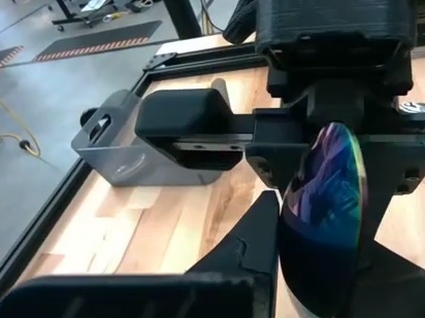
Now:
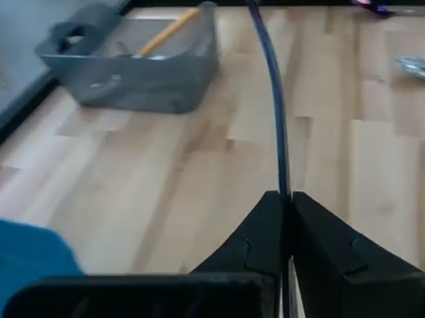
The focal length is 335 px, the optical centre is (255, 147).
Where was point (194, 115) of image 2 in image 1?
[217, 185]
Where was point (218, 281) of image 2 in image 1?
on the gripper
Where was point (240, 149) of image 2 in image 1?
hidden
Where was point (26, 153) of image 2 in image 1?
[70, 238]
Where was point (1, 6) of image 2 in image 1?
[30, 81]
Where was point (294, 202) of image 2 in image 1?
on the gripper
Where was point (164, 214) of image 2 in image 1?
hidden
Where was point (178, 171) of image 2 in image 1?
[210, 243]
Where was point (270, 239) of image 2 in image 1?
on the gripper
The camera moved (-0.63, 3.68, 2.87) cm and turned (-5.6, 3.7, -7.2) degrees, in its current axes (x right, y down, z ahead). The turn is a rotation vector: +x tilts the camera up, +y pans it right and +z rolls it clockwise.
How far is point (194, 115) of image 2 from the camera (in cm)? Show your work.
In image 1: (217, 185)
Lens distortion: small
Without the rotation = (217, 185) rotated by (5.6, -3.7, 7.2) degrees = (193, 146)
Parallax in y = 146 - 115 = 31 px
Pixels from centre = 146 - 147 = -1 px
Depth = (focal length * move down - pixels from centre * move ahead) / parallax = (335 * 3.68 - (-1) * 2.87) / 31 = (1232.8 - (-2.87)) / 31 = 1235.67 / 31 = 39.9 cm
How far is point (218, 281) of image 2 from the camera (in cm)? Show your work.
In image 1: it moves with the camera, so can't triangulate
Depth by eye ≈ 3.5 cm
